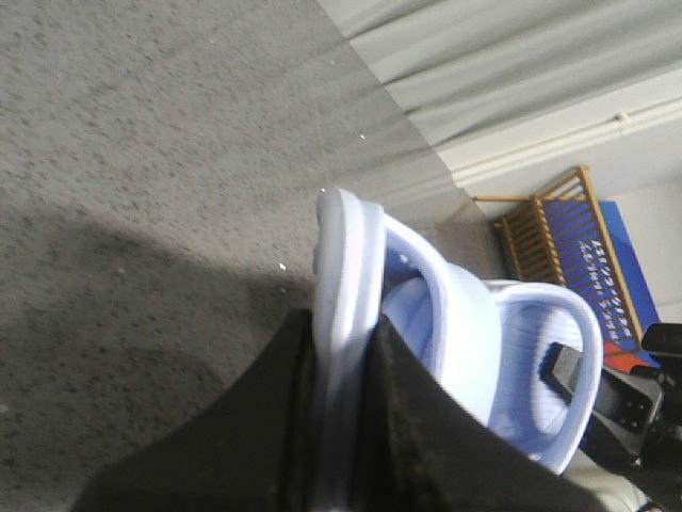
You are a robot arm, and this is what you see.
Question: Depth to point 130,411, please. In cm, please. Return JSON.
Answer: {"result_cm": 22.1}

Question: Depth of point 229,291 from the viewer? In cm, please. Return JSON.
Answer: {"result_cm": 30.5}

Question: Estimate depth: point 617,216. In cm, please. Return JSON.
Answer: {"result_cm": 144.0}

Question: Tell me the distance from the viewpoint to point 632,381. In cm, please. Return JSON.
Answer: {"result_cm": 33.2}

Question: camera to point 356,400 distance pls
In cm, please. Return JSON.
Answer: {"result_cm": 11.0}

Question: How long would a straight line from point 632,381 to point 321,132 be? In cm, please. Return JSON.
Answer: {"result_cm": 33.0}

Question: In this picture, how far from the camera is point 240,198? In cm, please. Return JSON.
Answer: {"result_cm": 34.3}

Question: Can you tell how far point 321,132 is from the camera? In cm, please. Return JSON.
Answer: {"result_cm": 50.9}

